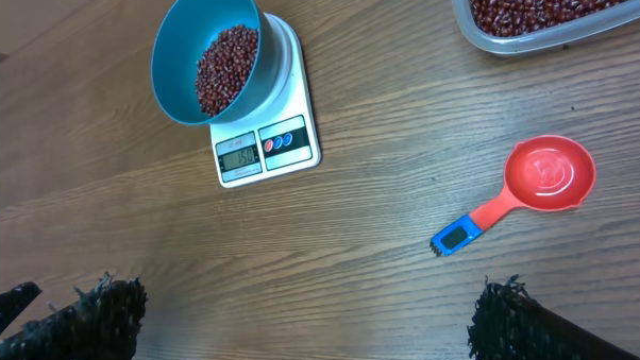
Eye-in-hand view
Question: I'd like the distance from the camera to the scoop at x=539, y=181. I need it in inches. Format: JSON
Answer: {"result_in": 12.0}

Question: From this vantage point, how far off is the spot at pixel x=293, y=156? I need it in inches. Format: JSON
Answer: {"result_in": 16.5}

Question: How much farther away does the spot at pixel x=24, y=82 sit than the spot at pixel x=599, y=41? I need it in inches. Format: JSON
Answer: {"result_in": 18.6}

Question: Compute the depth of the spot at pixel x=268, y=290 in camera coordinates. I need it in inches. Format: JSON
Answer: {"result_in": 17.4}

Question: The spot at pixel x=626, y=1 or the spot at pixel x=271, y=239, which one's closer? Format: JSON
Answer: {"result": "spot at pixel x=626, y=1"}

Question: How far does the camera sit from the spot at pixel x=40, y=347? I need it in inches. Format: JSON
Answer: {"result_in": 2.4}

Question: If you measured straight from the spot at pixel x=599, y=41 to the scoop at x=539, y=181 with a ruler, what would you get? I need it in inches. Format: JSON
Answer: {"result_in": 5.4}

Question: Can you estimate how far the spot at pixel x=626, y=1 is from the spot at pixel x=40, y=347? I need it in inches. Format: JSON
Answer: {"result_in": 14.0}

